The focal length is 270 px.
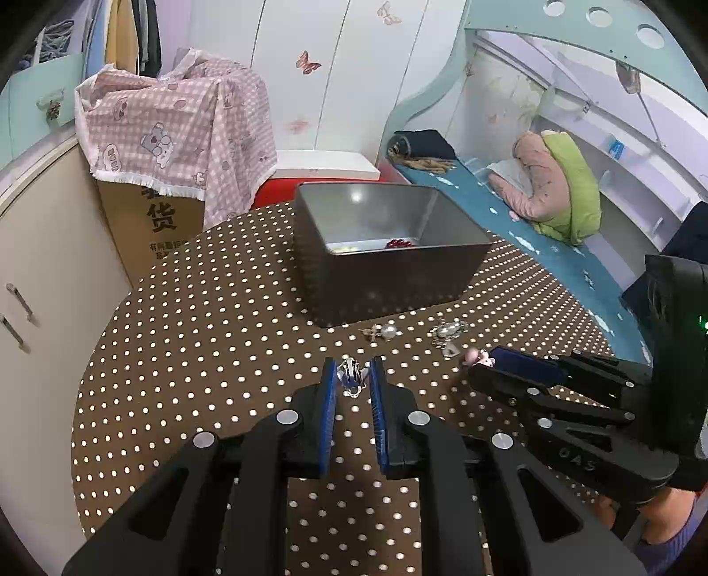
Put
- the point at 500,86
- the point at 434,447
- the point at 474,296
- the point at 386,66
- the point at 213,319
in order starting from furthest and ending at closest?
the point at 500,86 > the point at 386,66 > the point at 474,296 > the point at 213,319 > the point at 434,447

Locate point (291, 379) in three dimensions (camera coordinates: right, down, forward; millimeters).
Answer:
(-41, 53, 167)

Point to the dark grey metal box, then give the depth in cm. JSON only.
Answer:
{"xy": [389, 252], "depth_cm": 16.3}

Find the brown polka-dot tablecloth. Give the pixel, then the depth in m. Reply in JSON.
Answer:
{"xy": [213, 336], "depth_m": 0.175}

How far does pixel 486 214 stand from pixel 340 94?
0.972 metres

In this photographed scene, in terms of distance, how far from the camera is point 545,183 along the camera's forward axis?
1086mm

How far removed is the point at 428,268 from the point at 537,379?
0.112m

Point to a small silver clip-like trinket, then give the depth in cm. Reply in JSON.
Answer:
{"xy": [352, 378], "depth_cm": 12.8}

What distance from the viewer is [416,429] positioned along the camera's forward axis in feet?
0.243

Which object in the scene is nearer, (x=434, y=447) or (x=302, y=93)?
(x=434, y=447)

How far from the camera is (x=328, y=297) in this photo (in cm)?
17.6

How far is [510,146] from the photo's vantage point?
159.4 cm

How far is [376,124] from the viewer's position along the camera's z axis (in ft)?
4.402

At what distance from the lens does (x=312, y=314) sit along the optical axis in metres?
0.206

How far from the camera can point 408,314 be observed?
22.5 centimetres

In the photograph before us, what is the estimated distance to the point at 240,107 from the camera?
0.624 metres

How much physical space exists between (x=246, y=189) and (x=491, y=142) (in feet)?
5.530

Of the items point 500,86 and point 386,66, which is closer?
point 386,66

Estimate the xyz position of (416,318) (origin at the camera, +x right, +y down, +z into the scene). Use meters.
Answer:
(0.050, 0.018, 0.223)

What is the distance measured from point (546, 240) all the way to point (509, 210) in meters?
0.263
